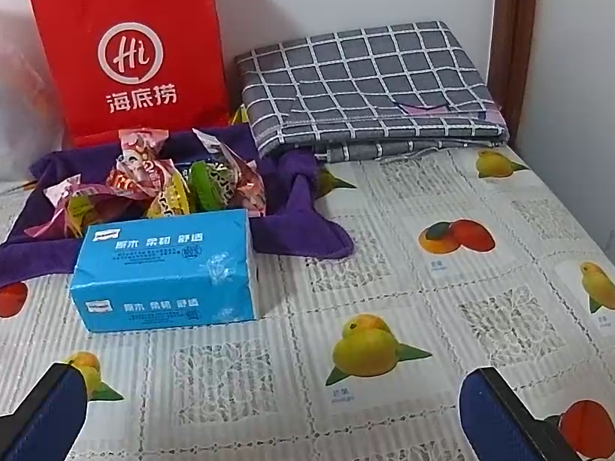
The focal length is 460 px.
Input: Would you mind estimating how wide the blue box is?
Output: ~9.8 cm.
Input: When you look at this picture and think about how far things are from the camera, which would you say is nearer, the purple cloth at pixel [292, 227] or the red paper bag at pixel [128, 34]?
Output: The purple cloth.
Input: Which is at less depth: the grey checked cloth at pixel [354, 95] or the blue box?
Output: The blue box.
